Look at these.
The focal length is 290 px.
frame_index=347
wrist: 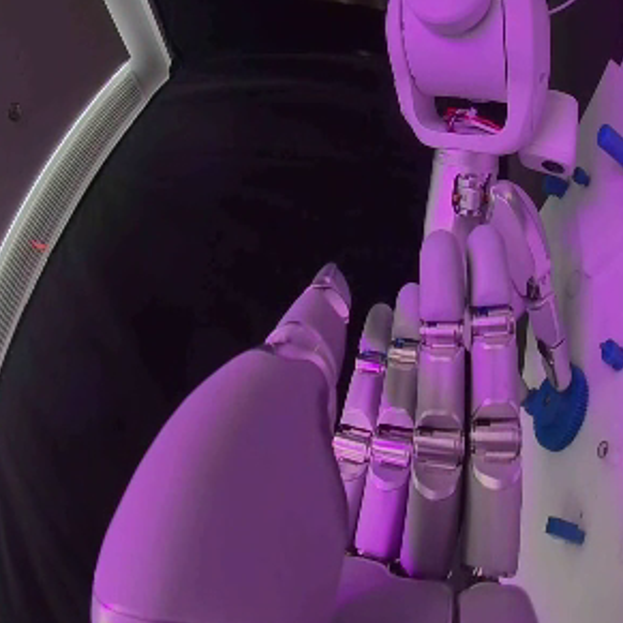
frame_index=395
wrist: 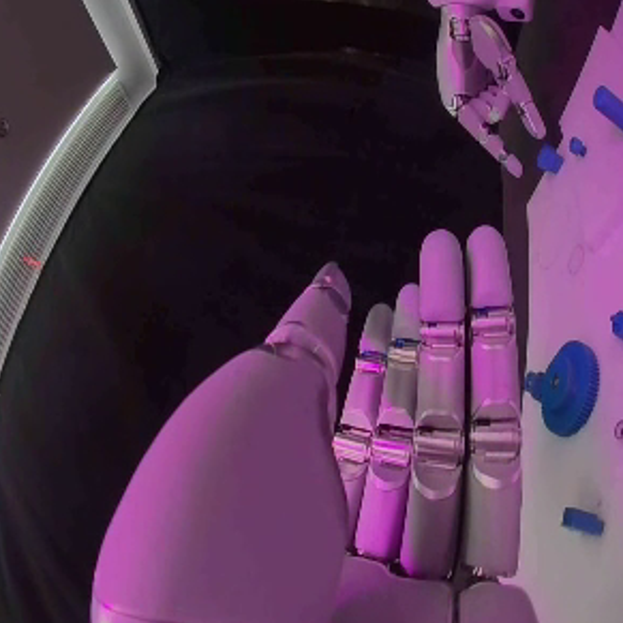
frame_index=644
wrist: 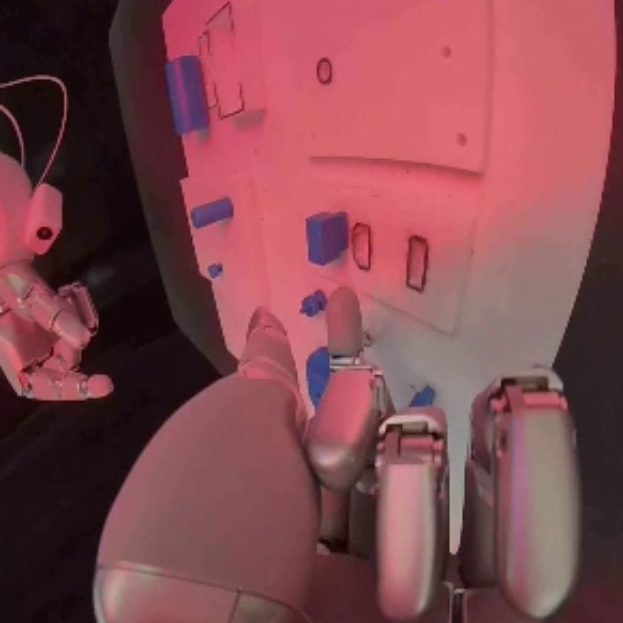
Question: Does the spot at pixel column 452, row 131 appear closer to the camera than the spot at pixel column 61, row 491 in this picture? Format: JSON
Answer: {"result": true}

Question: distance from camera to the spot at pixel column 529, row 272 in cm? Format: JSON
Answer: {"result_cm": 11.4}

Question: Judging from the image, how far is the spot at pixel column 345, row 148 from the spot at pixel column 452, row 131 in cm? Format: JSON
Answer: {"result_cm": 6.3}

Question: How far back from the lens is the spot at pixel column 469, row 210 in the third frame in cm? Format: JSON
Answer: {"result_cm": 12.8}

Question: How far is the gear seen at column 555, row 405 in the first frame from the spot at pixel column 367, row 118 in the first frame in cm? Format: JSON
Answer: {"result_cm": 81.7}

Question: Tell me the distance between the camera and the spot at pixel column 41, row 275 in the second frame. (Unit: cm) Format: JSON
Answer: {"result_cm": 86.7}

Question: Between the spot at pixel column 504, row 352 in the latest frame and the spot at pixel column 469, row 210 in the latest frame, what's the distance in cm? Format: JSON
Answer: {"result_cm": 6.0}

